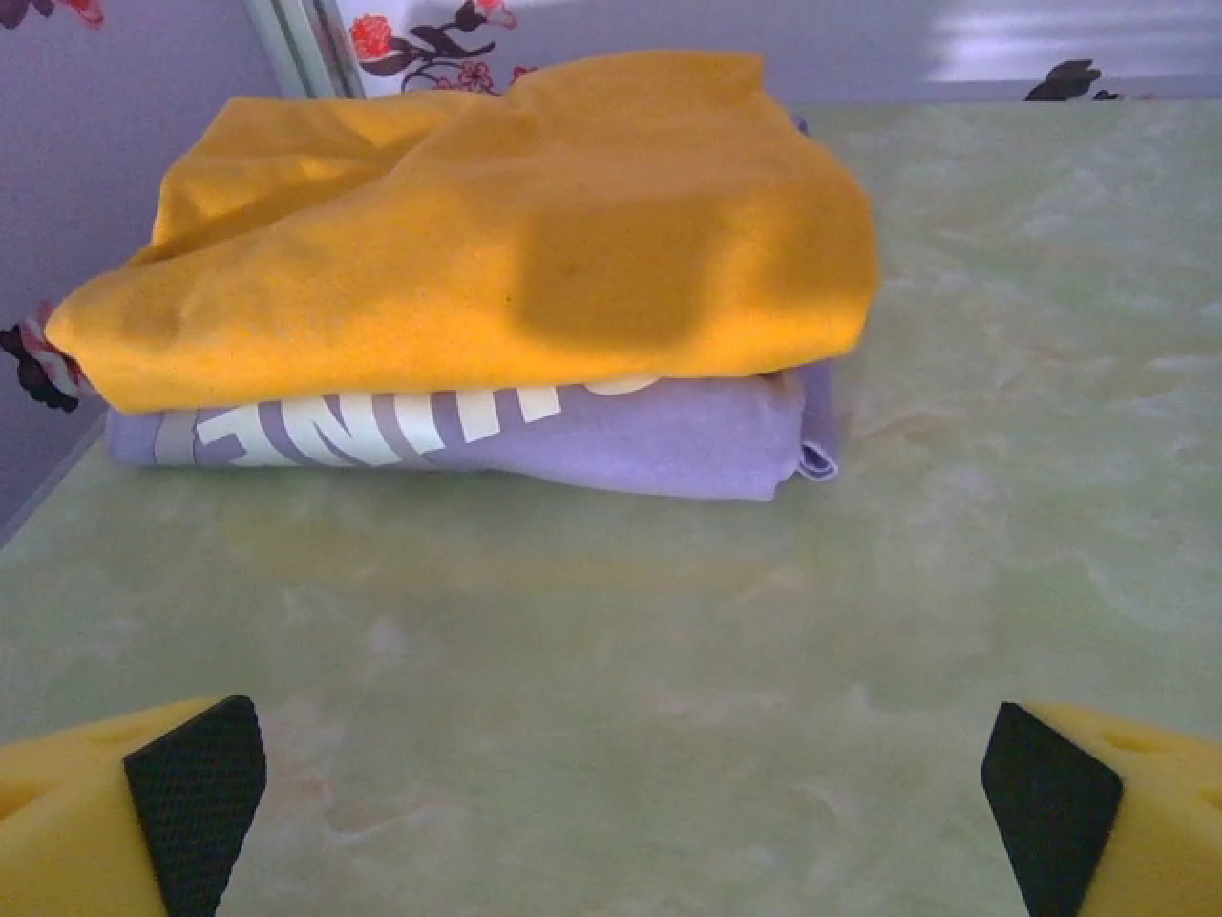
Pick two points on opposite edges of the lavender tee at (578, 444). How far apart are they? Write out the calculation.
Physical size: about 18.4 cm
Endpoints: (232, 468), (830, 428)
Size in pixels = sqrt((830 - 232)^2 + (468 - 428)^2) = 599 px
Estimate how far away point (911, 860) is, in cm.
14.5
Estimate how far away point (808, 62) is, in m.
0.39
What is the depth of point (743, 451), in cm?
18.6
